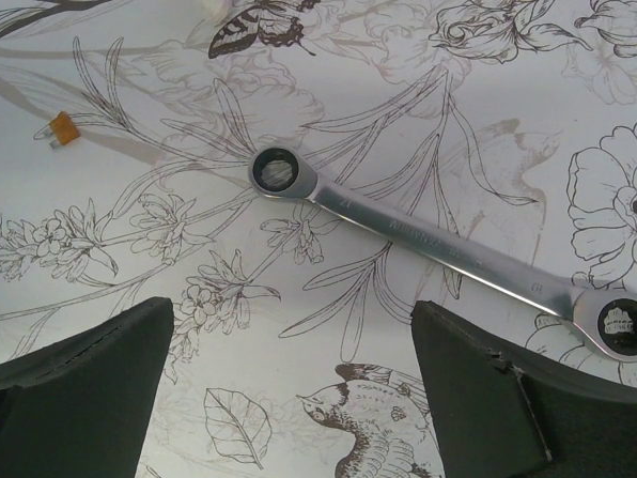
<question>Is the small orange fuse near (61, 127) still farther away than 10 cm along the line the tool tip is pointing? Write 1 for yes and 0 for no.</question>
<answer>1</answer>
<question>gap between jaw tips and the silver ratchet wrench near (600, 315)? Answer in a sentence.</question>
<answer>Right now, the silver ratchet wrench near (600, 315) is 17.2 cm from the gripper tips.</answer>
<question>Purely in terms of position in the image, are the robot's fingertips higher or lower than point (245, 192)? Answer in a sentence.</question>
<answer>In the image, the robot's fingertips appear lower than point (245, 192).</answer>
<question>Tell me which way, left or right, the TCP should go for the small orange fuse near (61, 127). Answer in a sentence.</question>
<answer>To grasp the small orange fuse near (61, 127), the jaws have to slide left.</answer>
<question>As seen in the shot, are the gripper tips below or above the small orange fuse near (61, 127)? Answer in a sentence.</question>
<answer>The gripper tips appear below the small orange fuse near (61, 127) in the shot.</answer>
